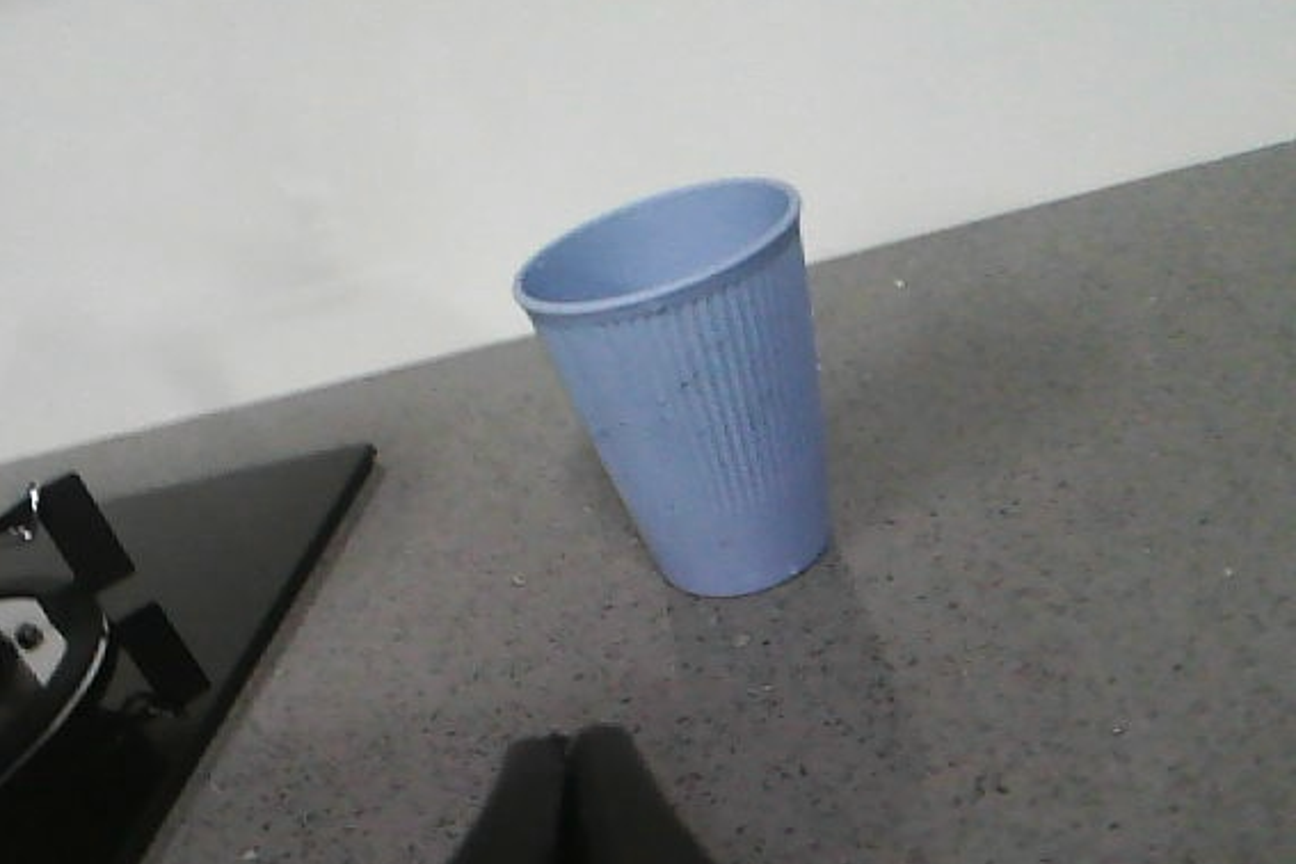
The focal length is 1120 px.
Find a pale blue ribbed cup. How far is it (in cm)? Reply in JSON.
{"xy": [668, 305], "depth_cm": 28.1}
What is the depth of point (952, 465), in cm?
37.0
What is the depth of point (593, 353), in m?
0.296
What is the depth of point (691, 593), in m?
0.353
